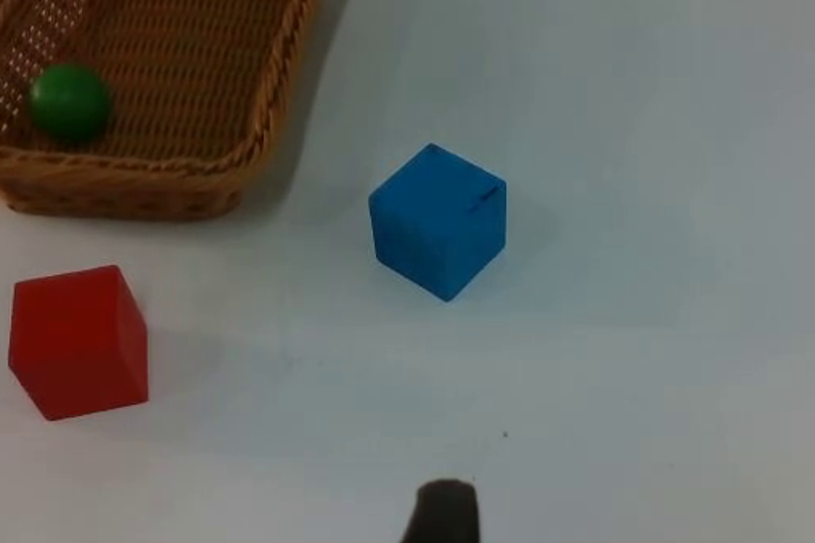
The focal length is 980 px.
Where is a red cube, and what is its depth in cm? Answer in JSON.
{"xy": [76, 354], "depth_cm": 42.4}
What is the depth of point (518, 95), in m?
0.596
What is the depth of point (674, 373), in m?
0.460
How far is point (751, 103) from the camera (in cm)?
57.9
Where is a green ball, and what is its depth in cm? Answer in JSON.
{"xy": [69, 100], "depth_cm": 54.6}
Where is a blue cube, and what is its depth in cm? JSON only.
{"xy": [438, 212], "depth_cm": 46.8}
